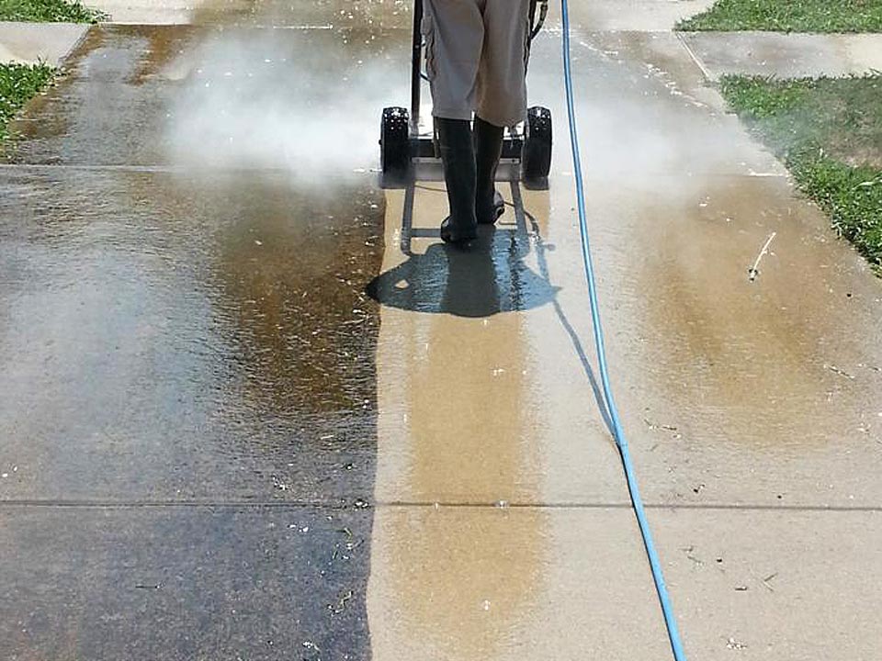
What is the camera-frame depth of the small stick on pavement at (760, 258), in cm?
453.9
